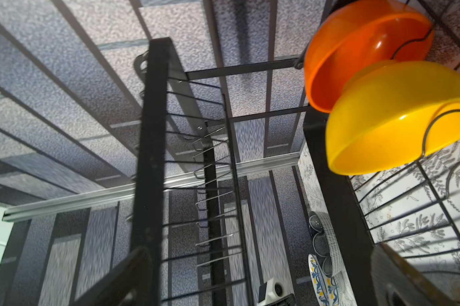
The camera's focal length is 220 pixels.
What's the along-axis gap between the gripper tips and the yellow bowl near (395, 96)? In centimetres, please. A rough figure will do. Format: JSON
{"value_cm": 7}
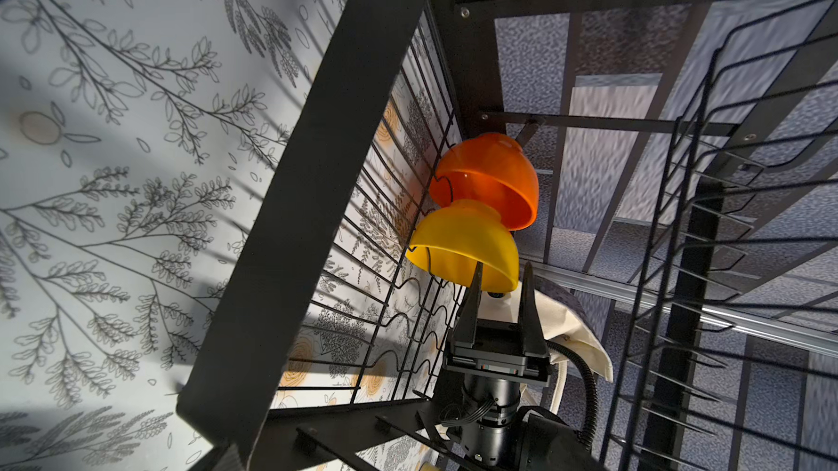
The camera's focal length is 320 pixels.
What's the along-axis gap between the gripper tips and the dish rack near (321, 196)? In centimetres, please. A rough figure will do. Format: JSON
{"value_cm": 7}
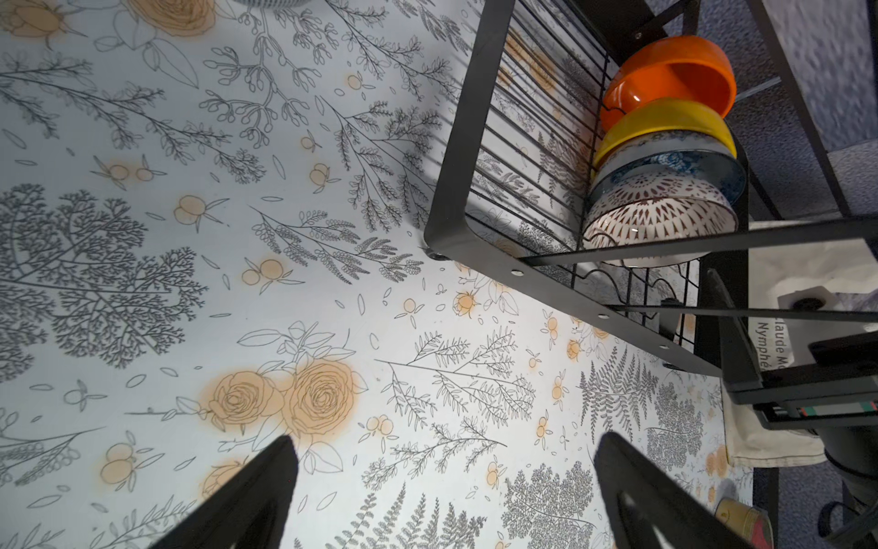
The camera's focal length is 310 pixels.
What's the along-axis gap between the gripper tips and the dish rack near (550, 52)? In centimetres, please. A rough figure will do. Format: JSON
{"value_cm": 32}
